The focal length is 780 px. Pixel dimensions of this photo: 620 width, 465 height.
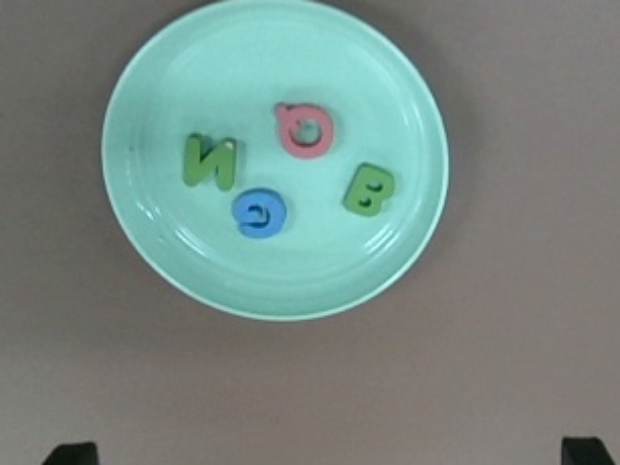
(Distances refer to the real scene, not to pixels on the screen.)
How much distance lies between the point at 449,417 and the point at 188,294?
0.20 m

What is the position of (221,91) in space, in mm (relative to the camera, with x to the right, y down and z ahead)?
(-51, -82, 453)

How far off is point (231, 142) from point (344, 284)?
111 millimetres

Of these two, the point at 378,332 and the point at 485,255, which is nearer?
the point at 485,255

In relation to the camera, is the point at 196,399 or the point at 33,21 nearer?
the point at 33,21

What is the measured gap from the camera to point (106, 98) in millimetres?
466

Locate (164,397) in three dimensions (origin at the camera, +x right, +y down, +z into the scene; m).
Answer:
(-0.098, 0.112, 0.558)

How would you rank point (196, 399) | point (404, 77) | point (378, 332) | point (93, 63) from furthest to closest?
point (196, 399) > point (378, 332) > point (93, 63) > point (404, 77)

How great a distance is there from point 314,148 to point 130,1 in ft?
0.43

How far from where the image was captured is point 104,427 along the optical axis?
0.57 meters

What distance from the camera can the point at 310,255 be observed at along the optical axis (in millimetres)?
491

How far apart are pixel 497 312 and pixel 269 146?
7.19 inches

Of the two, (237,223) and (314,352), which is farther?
(314,352)

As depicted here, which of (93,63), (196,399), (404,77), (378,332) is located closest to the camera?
(404,77)

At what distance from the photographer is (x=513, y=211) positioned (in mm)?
472

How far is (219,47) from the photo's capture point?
44.1cm

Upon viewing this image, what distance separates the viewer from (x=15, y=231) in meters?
0.51

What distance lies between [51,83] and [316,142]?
6.23 inches

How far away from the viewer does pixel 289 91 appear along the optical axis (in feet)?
1.47

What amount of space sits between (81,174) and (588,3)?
0.32 metres

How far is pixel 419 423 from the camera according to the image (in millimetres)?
549

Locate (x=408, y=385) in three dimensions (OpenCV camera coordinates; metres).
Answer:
(0.068, 0.103, 0.536)

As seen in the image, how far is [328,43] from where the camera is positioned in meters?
0.43
